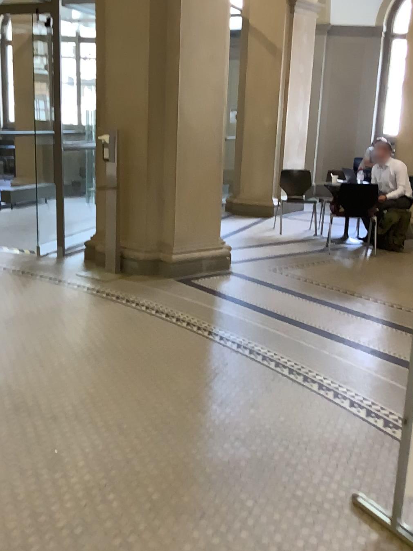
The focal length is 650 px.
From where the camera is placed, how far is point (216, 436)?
312cm

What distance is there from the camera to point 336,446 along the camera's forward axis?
3076mm

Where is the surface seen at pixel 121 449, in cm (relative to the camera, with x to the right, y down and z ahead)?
(-39, 79, 296)

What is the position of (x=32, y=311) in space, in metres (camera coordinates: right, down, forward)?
(-1.31, 0.27, 4.86)

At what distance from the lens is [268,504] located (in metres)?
2.59

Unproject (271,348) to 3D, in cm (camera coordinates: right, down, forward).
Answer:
(43, 48, 436)

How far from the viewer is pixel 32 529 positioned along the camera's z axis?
2359mm

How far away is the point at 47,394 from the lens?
348cm

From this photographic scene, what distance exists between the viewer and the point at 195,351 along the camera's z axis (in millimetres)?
4258

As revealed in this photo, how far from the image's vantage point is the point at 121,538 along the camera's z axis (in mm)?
2339

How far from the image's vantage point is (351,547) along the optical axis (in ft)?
7.73

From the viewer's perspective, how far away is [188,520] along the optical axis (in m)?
2.47
